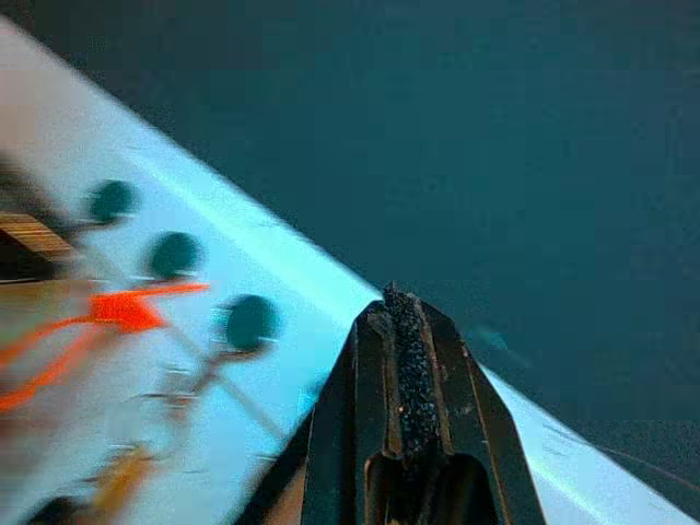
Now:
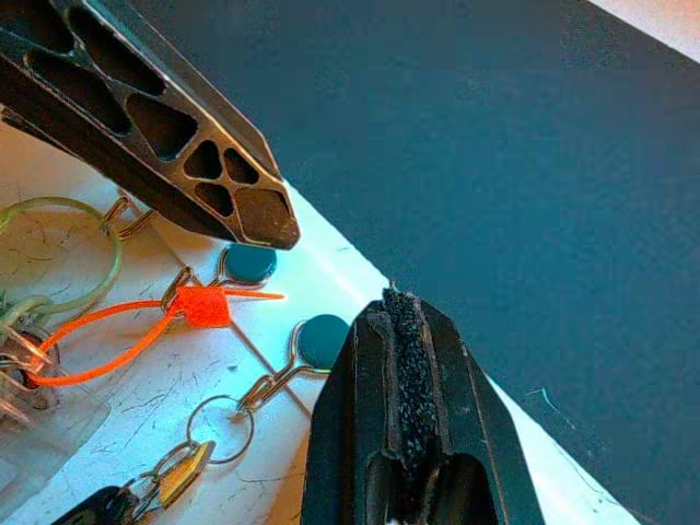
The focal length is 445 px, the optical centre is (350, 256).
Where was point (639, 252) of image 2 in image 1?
[595, 155]
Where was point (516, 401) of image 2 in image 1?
hidden
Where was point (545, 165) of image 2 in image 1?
[480, 82]
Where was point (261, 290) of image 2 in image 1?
[186, 284]
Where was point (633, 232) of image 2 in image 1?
[588, 133]
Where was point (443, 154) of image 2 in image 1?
[365, 99]
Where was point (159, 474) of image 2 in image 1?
[102, 478]
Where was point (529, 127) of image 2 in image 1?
[460, 44]
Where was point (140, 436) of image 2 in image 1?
[88, 445]
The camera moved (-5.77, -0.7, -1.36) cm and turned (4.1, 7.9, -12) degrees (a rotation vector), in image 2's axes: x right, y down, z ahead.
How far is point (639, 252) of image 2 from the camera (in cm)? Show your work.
Same point in image 1: (595, 155)
Lens distortion: small
With the camera's turn undone = (595, 155) rotated by (-4.1, -7.9, 12) degrees = (530, 236)
Parallax in x = 530 - 639 = -109 px
Pixels from centre = 530 - 350 = 180 px
Depth = (focal length · move right - pixels from centre · move ahead) / parallax = (445 · (-5.77) - 180 · (-1.36)) / (-109) = (-2567.65 - (-244.8)) / (-109) = -2322.85 / (-109) = 21.3 cm
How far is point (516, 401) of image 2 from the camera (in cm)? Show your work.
Same point in image 1: hidden, so can't triangulate
Depth ≈ 17.5 cm
